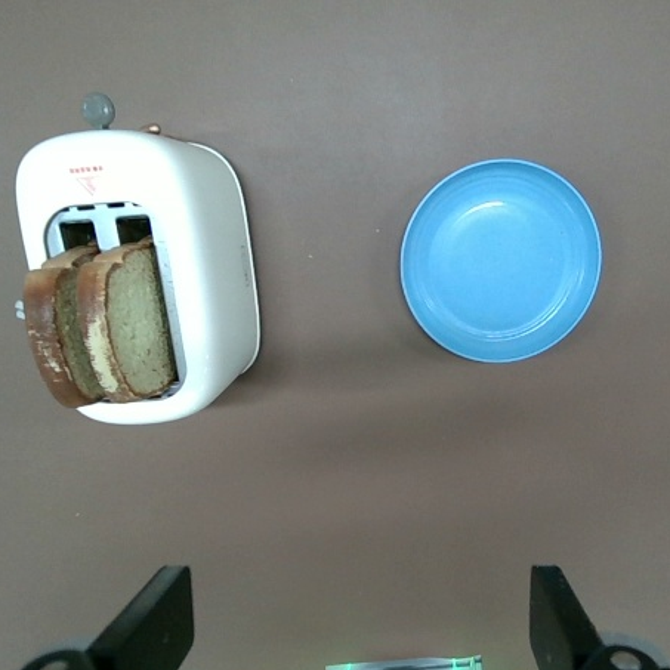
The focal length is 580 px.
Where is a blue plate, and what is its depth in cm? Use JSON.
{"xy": [502, 250], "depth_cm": 57.8}
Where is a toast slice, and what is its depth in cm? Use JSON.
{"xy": [120, 302], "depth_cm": 39.2}
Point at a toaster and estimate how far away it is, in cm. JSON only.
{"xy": [110, 188], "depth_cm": 41.0}
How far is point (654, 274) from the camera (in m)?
0.593
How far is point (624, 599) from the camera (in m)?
0.694
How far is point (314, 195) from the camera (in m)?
0.568
